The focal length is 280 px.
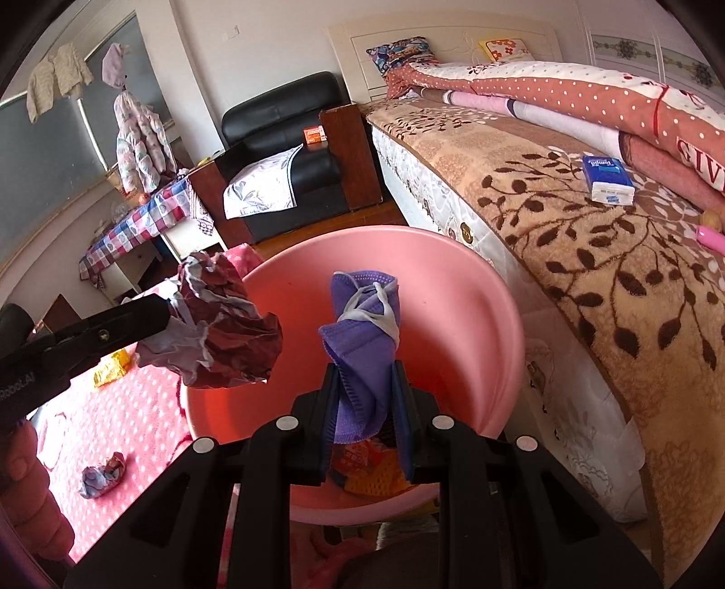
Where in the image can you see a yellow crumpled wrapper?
(108, 367)

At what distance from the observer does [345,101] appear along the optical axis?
1.47m

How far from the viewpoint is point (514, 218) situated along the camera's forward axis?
0.26m

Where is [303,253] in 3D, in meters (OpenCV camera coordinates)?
(-0.055, -0.040, 0.248)

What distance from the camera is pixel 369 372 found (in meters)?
0.12

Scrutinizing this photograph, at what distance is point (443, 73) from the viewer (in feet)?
2.42

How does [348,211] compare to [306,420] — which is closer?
[306,420]

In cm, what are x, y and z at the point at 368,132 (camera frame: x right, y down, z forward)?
(2.1, -79.4, 116.6)

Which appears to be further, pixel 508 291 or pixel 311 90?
pixel 311 90

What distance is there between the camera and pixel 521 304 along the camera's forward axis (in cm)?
29.0

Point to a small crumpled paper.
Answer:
(102,474)

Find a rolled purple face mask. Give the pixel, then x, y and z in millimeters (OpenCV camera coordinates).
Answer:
(362,317), at (-1, 9, 138)

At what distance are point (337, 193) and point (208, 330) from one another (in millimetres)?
1296

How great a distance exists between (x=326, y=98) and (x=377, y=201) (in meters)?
0.79

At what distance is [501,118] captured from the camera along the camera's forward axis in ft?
1.61

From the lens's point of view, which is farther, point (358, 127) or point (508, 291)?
point (358, 127)

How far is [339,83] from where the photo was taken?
4.660 ft

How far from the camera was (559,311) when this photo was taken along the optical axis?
0.667 feet

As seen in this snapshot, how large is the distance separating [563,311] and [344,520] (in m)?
0.22

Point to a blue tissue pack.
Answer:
[607,179]

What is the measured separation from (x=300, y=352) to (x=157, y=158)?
1.87m

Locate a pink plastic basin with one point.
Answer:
(476, 317)
